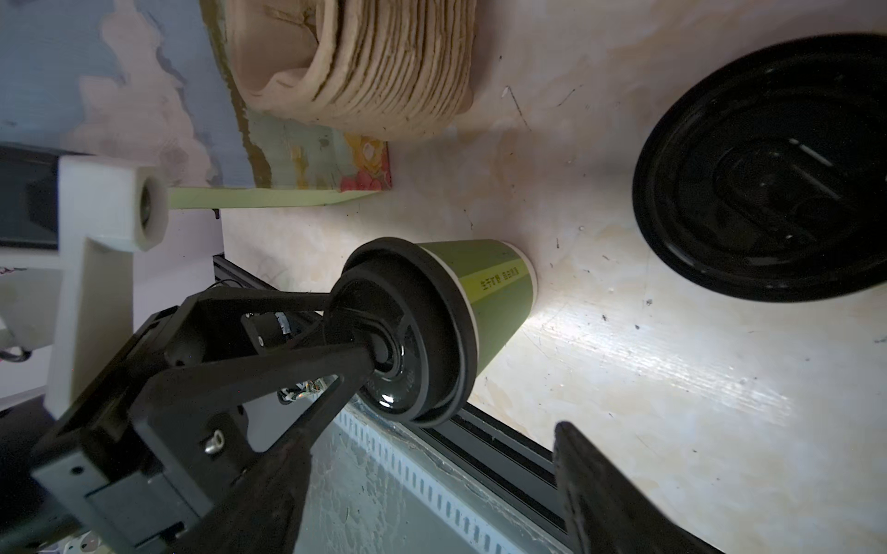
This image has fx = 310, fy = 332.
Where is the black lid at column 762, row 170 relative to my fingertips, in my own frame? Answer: right: 0.14 m / up: 0.06 m / forward: 0.07 m
